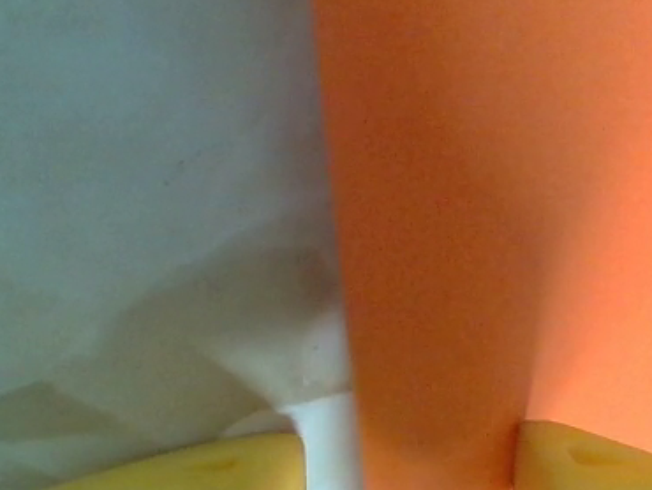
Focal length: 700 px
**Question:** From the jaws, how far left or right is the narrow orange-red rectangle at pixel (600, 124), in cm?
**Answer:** Roughly 2.4 centimeters right for the narrow orange-red rectangle at pixel (600, 124).

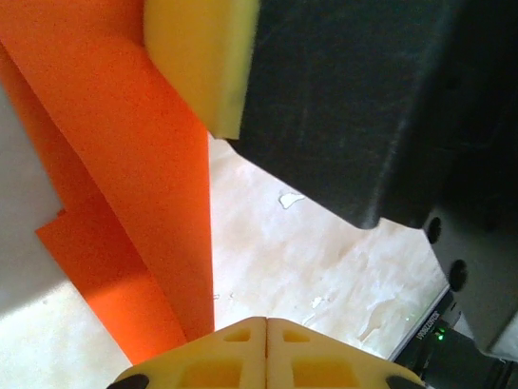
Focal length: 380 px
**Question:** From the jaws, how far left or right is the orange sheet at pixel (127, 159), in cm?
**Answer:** Roughly 3.5 centimeters left for the orange sheet at pixel (127, 159).

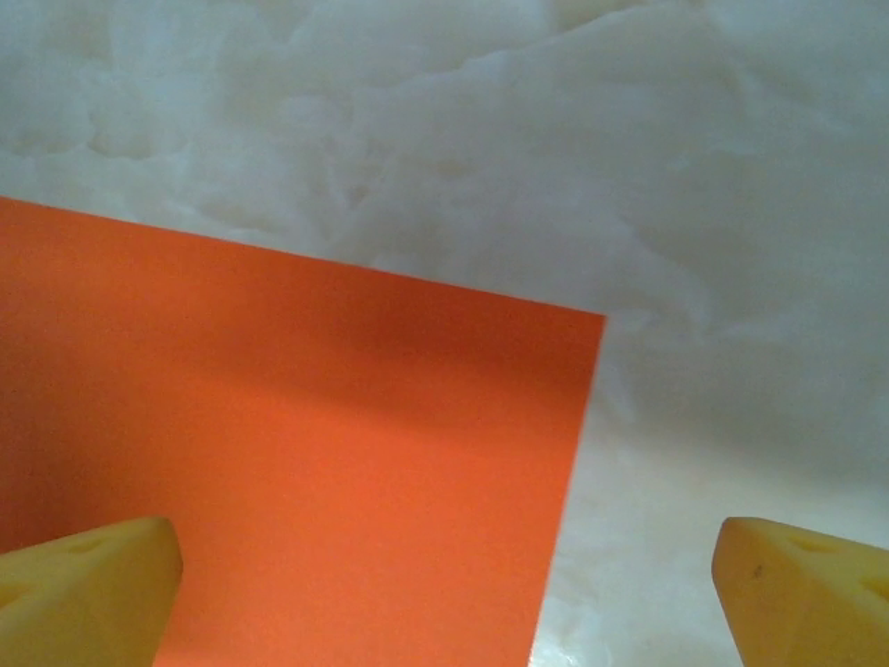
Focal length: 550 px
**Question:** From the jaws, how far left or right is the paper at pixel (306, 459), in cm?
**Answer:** Roughly 3.6 centimeters left for the paper at pixel (306, 459).

